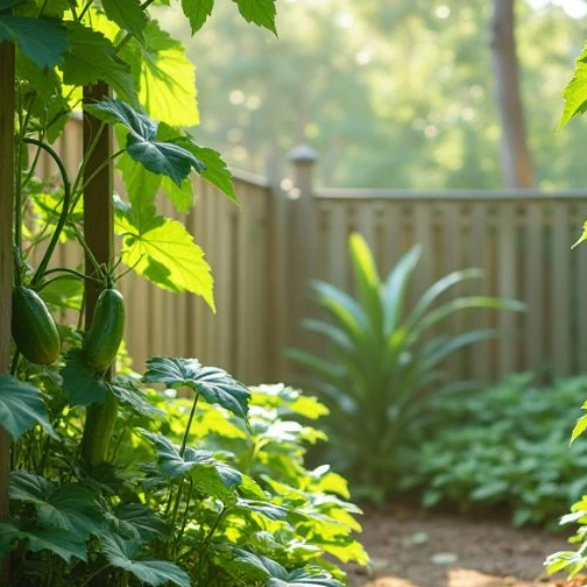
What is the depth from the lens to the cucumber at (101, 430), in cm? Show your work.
Opposite edges: (107, 395), (95, 467)
Physical span parallel to the image plane ≈ 14.5 cm
Span in the image = √((107 − 95)² + (467 − 395)²) = 73 px
Focal length ≈ 1180 px
Depth = focal length × physical span / span in the image = 1180 × 14.5 / 73 = 234.4 cm
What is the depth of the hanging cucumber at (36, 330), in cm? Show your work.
Opposite edges: (17, 286), (47, 365)
Physical span parallel to the image plane ≈ 15.8 cm
Span in the image = √((47 − 17)² + (365 − 286)²) = 85 px
Depth = focal length × physical span / span in the image = 1180 × 15.8 / 85 = 219.3 cm
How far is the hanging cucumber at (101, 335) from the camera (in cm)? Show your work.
Opposite edges: (118, 290), (92, 370)
Physical span parallel to the image plane ≈ 15.9 cm
Span in the image = √((118 − 92)² + (370 − 290)²) = 84 px
Depth = focal length × physical span / span in the image = 1180 × 15.9 / 84 = 223.4 cm
